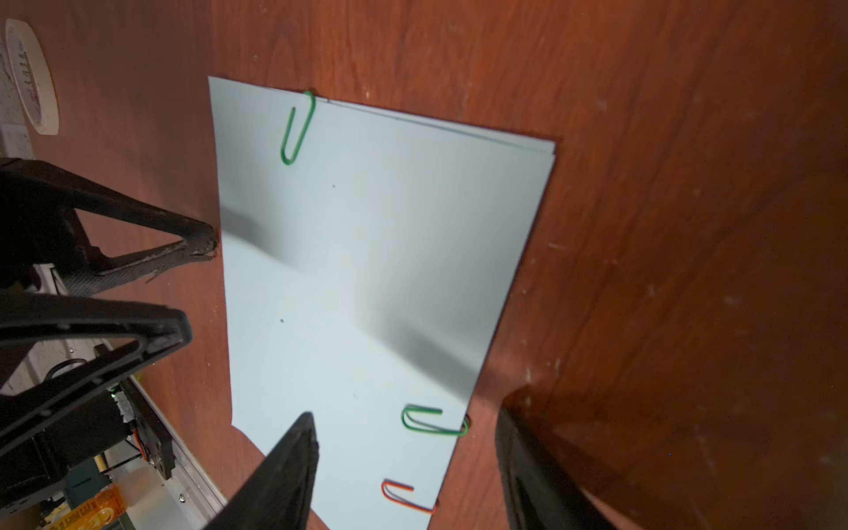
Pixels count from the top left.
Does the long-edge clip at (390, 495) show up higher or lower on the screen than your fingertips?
Lower.
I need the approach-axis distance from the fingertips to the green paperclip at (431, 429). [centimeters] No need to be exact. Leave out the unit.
1
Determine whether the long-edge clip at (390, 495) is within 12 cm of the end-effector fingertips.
Yep.
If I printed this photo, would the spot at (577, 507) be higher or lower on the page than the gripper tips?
Lower.
